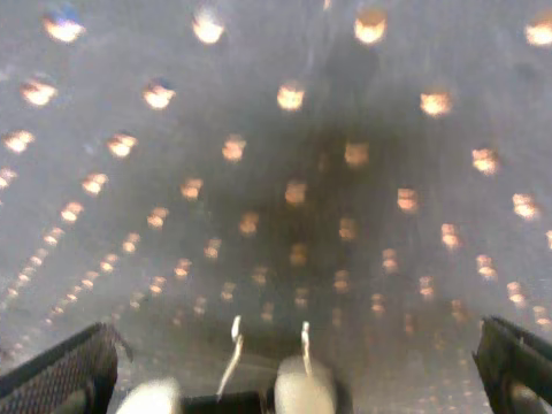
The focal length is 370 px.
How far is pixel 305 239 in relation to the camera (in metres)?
0.101

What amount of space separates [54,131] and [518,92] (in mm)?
96

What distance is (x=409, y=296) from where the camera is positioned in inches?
4.42

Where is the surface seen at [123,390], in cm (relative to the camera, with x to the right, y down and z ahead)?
(-10.2, 12.3, 25.1)

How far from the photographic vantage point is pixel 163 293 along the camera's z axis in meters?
0.138

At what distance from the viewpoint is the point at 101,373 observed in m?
0.091

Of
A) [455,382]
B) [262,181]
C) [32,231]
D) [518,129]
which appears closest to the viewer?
[518,129]

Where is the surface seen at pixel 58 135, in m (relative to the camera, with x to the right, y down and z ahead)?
(-0.051, -0.017, 0.088)

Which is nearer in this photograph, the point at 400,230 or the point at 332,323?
the point at 400,230

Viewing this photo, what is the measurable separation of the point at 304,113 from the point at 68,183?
0.068m

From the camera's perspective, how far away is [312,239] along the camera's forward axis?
10.0cm

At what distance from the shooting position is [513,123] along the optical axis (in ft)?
0.213

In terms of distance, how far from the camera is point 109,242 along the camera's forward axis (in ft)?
0.386

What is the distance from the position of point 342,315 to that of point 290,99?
0.277 feet

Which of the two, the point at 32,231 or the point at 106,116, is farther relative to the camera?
the point at 32,231

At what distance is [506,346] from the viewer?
8.3cm

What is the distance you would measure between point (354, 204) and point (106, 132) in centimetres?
5.9
